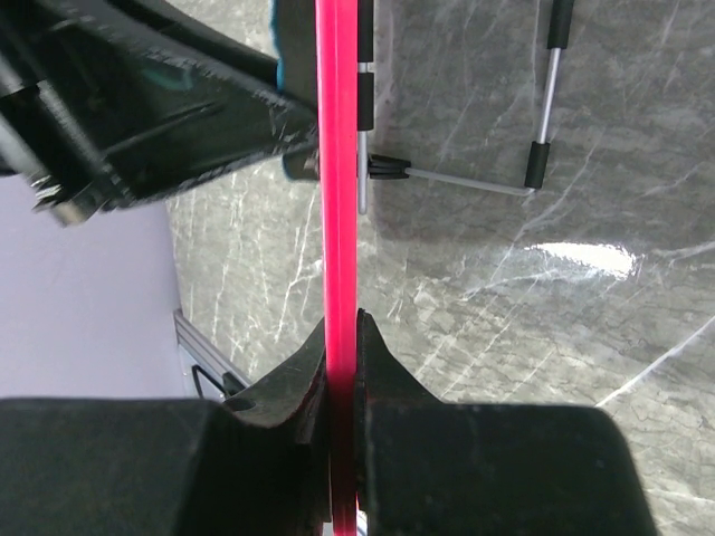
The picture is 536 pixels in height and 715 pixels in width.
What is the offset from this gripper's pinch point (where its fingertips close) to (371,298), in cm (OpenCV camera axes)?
(1.0, 1.2, 26.0)

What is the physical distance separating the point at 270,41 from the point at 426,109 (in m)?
0.192

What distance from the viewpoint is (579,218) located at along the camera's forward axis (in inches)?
10.03

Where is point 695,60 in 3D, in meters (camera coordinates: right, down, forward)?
(0.150, -0.094, 0.198)

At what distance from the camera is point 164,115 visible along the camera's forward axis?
157 mm

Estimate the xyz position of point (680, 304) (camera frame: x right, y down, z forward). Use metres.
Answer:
(0.166, 0.020, 0.230)

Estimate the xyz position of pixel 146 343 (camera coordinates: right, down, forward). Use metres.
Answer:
(-0.414, 0.147, 0.822)

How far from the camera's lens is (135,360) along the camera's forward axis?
81.8 cm

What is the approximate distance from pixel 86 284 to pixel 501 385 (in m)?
0.671

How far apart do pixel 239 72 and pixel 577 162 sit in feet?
0.619

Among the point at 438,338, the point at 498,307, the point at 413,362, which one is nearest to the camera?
the point at 498,307

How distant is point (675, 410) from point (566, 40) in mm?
214

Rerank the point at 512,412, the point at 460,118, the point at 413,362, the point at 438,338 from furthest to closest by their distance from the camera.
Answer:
1. the point at 413,362
2. the point at 438,338
3. the point at 460,118
4. the point at 512,412

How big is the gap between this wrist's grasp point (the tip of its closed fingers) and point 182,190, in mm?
86

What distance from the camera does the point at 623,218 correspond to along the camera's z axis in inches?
9.35

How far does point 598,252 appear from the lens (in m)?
0.252

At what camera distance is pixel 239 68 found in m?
0.167

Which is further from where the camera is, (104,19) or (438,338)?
(438,338)

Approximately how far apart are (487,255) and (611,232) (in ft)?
0.271

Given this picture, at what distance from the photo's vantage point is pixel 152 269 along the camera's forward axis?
77.4 cm

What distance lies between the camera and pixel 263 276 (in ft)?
1.799

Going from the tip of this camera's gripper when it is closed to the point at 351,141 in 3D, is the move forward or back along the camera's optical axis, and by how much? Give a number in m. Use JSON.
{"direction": "back", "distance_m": 0.070}

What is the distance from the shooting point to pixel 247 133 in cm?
16.2

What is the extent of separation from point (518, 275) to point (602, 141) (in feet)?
0.320

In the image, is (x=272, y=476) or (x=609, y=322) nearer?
(x=272, y=476)

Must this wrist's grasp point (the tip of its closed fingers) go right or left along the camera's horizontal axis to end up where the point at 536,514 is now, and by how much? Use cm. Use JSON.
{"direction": "right", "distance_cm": 1.7}

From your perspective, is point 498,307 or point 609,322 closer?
point 609,322
